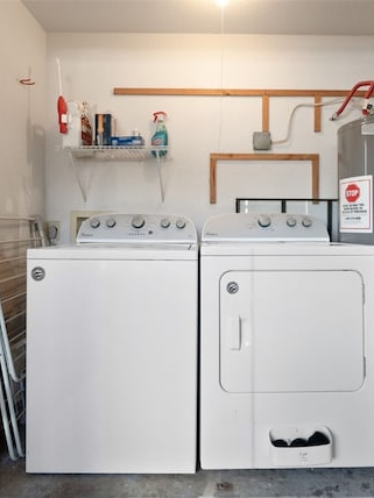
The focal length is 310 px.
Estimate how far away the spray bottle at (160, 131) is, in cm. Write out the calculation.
Edge pixels: (159, 111), (159, 157)
Physical size ≈ 28.1 cm
Size in the image = 157 - 111 = 46 px
Distance = focal length × physical size / size in the image = 310 × 28.1 / 46 = 189.4 cm
